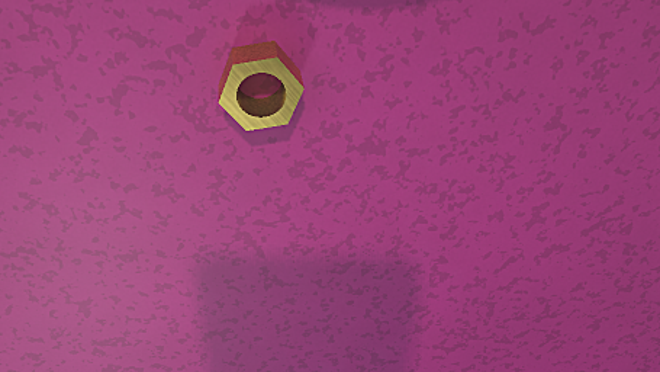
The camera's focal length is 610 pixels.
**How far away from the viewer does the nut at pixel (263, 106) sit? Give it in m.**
approx. 0.137 m

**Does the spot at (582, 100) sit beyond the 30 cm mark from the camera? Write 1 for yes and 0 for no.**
0

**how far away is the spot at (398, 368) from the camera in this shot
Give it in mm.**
approx. 210 mm

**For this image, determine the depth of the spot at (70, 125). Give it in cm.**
approx. 13.7 cm

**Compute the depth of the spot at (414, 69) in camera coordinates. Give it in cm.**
approx. 14.1 cm

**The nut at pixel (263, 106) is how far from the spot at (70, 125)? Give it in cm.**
approx. 4.5 cm

